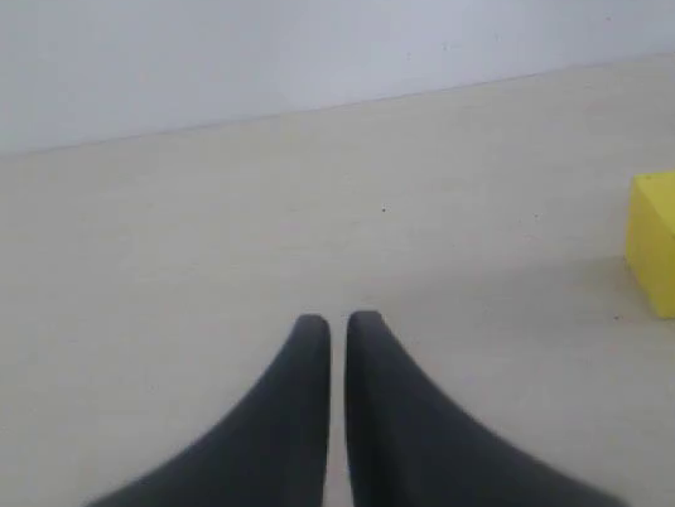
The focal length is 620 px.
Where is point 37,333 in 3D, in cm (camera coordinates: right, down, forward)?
(-19.8, 5.2, 41.7)

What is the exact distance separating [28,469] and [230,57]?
0.432 metres

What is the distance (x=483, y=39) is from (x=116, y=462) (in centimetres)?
50.7

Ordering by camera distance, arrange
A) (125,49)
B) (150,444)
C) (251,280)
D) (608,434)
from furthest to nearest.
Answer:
1. (125,49)
2. (251,280)
3. (150,444)
4. (608,434)

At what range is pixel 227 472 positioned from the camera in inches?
2.53

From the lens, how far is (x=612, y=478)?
0.283 meters

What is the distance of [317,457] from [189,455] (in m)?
0.013

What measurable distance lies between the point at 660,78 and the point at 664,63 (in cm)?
4.3

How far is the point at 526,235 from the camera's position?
17.04 inches

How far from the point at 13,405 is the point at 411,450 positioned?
362 millimetres

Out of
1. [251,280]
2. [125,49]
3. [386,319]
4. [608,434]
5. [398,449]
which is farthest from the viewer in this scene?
[125,49]

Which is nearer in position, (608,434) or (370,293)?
(608,434)

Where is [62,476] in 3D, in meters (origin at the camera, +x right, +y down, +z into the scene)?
(-0.138, 0.112, 0.324)

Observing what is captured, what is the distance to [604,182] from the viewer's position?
0.474 m

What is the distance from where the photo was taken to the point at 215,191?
0.541 meters

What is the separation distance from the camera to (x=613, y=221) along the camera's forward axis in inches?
17.08

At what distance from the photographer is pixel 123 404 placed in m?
0.357

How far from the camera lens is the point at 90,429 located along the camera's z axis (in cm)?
34.5

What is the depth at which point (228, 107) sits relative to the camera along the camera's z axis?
2.168ft

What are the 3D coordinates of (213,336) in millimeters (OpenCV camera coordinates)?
(-77, 51, 391)

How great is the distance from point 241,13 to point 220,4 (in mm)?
22

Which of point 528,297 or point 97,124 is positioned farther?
point 97,124
